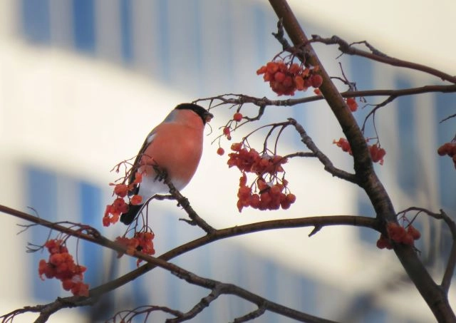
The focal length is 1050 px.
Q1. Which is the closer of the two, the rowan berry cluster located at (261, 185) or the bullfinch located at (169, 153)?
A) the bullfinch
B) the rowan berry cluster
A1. B

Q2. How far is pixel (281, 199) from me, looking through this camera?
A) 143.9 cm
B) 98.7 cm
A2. B

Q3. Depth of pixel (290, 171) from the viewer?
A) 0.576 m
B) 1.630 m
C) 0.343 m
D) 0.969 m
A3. B

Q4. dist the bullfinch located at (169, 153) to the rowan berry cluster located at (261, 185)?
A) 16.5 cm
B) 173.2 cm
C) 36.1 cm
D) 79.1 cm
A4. C

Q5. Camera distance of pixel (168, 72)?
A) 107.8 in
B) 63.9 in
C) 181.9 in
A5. B

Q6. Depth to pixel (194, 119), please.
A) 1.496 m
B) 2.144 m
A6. A

